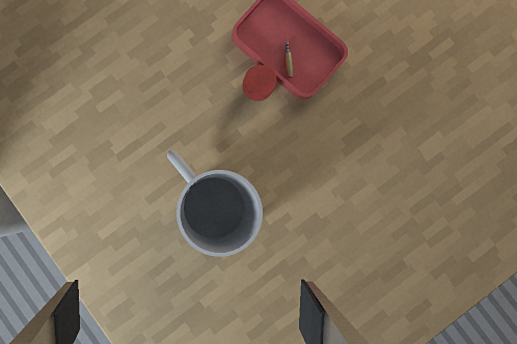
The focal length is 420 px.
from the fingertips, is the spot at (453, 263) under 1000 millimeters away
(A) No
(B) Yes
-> B
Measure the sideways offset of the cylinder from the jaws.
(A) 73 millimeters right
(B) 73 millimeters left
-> A
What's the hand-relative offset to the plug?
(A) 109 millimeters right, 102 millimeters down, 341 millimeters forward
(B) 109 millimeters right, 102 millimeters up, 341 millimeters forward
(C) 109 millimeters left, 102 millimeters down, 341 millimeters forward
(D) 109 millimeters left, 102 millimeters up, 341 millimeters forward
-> B
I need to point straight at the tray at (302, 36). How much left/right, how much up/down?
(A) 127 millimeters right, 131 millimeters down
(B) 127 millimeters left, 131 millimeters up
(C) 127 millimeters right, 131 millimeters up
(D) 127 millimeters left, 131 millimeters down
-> C
